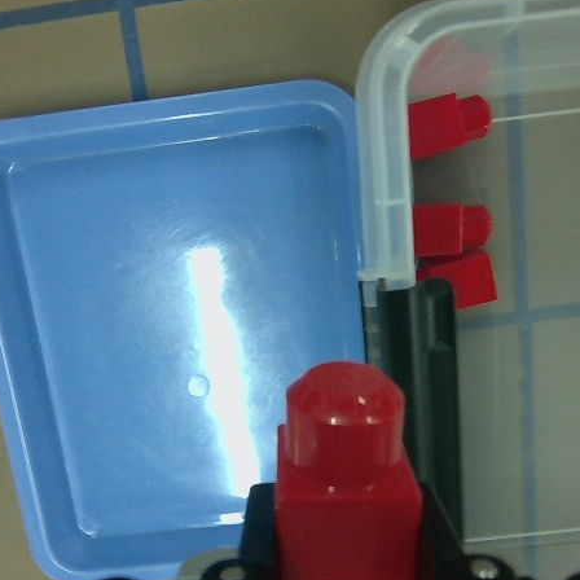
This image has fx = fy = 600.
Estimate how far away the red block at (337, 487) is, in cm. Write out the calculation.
Actual span ≈ 3.1 cm
Edge pixels: (276, 487), (417, 487)
Span in pixels = 417 - 276 = 141 px
Depth = focal length * actual span / span in pixels = 600 * 3.1 / 141 = 13.2 cm
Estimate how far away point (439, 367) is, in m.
0.250
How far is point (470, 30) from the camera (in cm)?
23.0
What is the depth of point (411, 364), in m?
0.242
